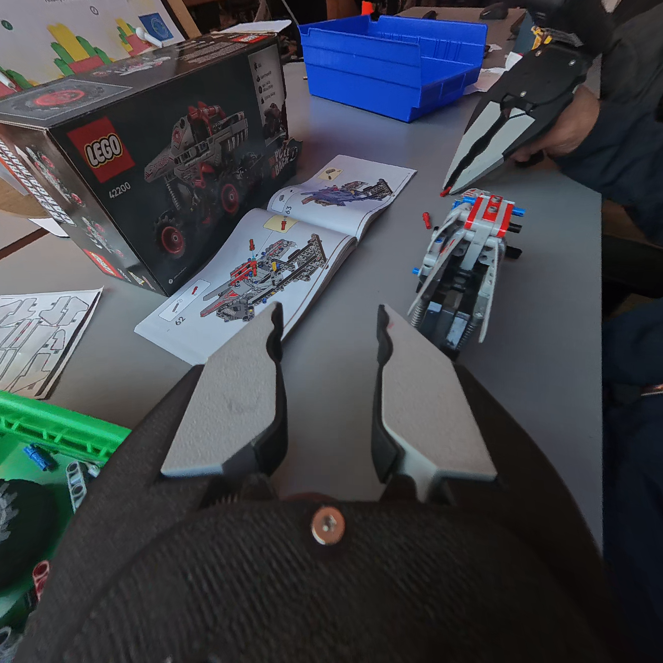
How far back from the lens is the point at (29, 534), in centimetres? around 14.9 centimetres
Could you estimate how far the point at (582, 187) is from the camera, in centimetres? around 36.3 centimetres
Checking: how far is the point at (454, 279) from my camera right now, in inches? around 7.8 inches
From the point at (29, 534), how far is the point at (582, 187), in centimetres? around 61.1 centimetres
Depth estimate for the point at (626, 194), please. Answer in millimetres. around 339 millimetres
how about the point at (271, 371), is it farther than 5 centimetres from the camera yes
